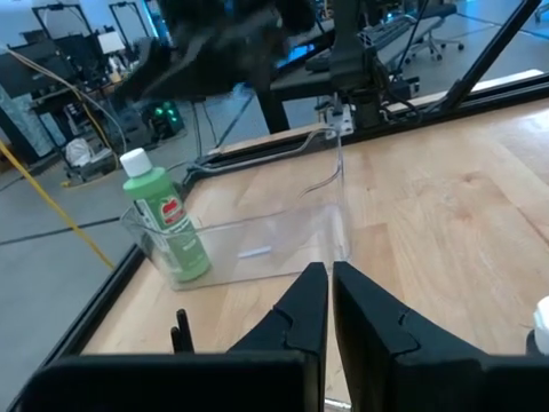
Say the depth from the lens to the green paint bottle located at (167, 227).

The green paint bottle located at (167, 227) sits about 0.42 m away.

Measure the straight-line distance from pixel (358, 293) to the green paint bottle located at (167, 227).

Somewhere around 0.36 m.

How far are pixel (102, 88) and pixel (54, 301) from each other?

It's about 2.68 m.

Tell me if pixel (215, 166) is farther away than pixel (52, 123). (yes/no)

no

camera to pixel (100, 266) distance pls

2.32 m.

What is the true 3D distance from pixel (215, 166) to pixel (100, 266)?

Estimated: 1.89 m.

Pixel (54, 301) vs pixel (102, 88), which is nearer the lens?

The closer one is pixel (54, 301).

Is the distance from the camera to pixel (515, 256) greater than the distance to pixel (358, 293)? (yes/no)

yes

